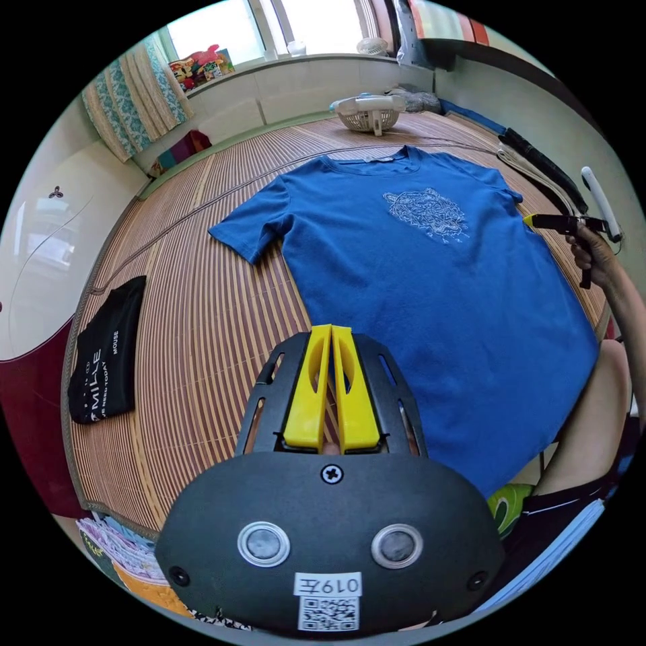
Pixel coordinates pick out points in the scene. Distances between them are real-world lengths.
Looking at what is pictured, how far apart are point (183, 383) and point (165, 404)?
0.084 m

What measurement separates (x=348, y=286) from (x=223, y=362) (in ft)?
0.913

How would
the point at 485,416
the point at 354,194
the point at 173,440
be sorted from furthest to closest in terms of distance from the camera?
the point at 354,194, the point at 173,440, the point at 485,416

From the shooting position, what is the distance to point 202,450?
0.273 m

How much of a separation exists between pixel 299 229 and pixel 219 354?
0.310m

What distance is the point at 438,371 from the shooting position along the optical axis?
0.272m

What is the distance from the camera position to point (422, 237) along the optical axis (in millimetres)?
362

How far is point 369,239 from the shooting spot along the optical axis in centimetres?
36.9

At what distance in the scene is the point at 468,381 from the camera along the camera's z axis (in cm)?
26.1

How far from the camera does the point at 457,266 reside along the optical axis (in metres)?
0.330

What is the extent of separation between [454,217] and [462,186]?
0.749ft

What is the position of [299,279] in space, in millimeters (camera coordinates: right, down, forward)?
(-52, -93, 347)

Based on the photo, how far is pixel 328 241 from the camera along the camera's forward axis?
369 millimetres

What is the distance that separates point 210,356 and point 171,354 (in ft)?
0.453

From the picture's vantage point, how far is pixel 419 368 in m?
0.277

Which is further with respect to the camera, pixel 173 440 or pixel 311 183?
pixel 311 183

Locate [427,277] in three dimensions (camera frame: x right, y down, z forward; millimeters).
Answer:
(194, -99, 327)

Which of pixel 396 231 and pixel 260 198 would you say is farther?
pixel 260 198

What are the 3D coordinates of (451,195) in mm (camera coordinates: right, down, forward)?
(378, -403, 413)

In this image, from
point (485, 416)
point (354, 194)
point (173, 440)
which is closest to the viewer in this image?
point (485, 416)

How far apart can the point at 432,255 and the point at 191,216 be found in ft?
2.950

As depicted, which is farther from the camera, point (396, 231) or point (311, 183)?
point (311, 183)

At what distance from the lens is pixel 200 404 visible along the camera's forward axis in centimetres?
30.8
